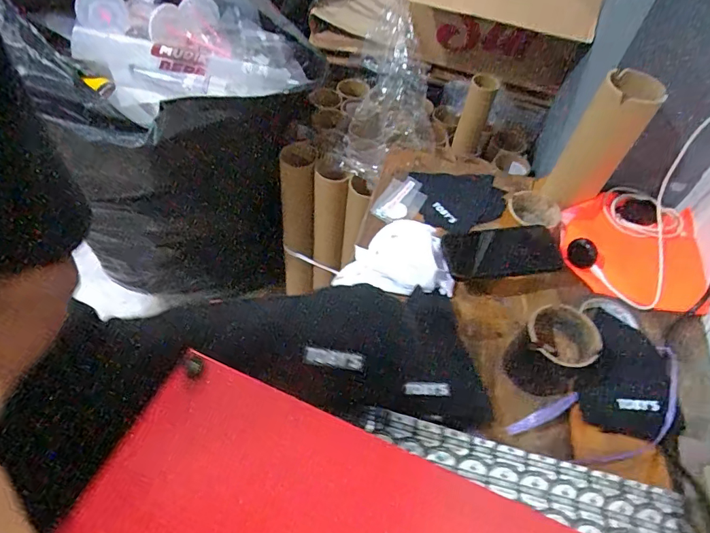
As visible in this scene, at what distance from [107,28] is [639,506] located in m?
1.262

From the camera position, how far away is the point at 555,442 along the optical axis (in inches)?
21.62

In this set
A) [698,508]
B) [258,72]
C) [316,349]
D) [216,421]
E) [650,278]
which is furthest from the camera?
[258,72]

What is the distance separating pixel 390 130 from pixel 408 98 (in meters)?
0.116

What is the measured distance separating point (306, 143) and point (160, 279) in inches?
17.56

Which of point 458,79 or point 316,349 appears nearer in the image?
point 316,349

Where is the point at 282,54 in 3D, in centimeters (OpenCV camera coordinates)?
(-19.2, -56.3, 118.1)

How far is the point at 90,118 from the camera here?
2.816ft

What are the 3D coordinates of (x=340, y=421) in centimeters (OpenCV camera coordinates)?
(-1.1, 11.4, 32.6)

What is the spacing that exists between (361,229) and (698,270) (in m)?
0.661

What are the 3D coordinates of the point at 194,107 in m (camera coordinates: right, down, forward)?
(-0.296, -0.293, 0.817)

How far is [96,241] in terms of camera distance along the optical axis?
93.5 centimetres

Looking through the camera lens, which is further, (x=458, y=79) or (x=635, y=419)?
(x=458, y=79)

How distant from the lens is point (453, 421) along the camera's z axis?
526 millimetres

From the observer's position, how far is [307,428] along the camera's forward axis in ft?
1.071

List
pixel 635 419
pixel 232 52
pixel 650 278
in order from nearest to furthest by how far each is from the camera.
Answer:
pixel 635 419
pixel 650 278
pixel 232 52

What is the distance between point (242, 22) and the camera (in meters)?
1.249

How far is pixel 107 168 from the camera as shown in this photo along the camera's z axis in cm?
87.7

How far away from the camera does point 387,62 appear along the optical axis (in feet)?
3.808

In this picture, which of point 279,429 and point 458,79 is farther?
point 458,79

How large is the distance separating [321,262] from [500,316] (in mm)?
642

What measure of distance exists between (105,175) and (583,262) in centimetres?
90.1

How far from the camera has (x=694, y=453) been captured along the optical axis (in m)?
0.535
